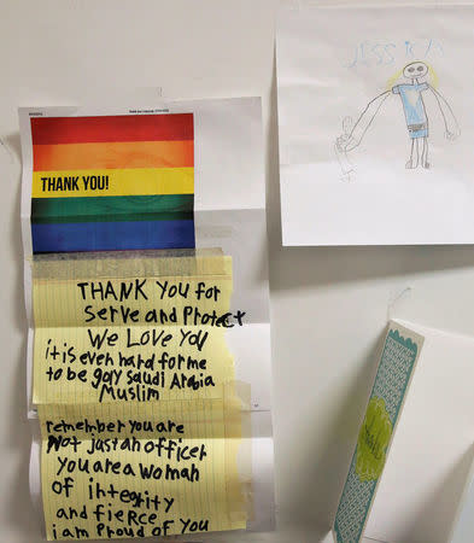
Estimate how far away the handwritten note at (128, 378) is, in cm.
62.7
